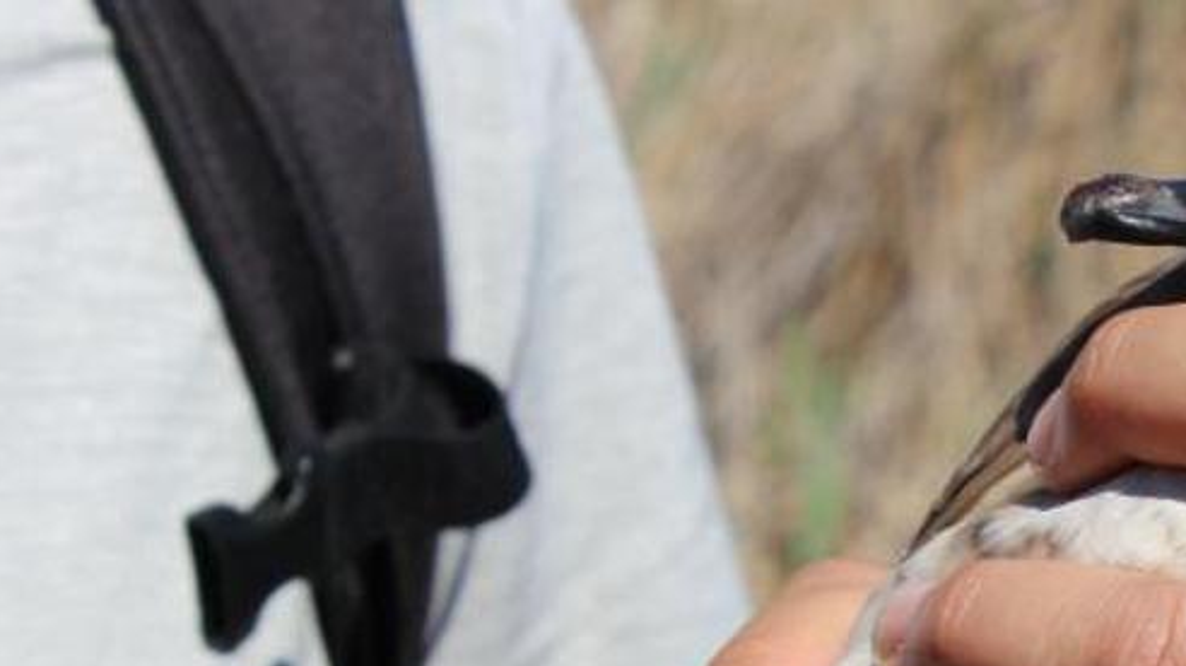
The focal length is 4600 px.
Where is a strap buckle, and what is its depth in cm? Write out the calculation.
Pixel: (362, 483)
Edges: (196, 594), (497, 389)
Apparent size = sqrt((497 - 196)^2 + (594 - 389)^2) = 364 px
Physical size: about 6.0 cm
Distance = focal length * physical size / apparent size = 4600 * 6.0 / 364 = 75.8 cm
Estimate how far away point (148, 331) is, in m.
0.77
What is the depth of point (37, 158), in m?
0.75
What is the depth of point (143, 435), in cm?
76.3
